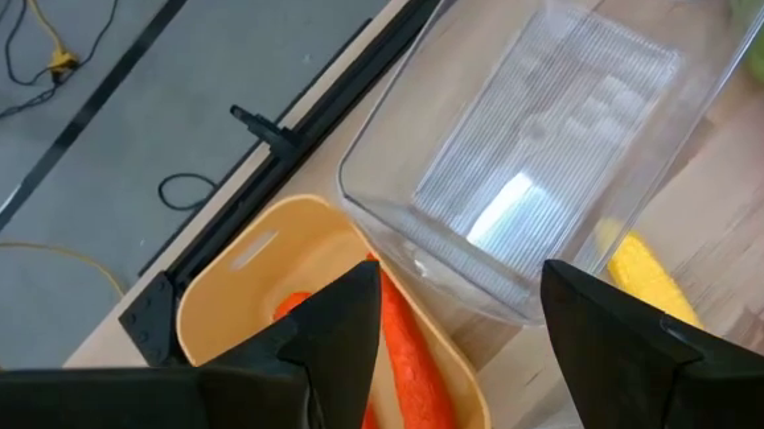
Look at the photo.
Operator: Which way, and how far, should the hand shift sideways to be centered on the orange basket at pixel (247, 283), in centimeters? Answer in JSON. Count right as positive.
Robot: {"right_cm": -14.7}
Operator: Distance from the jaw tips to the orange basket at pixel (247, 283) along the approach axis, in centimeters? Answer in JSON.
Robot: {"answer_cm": 19.7}
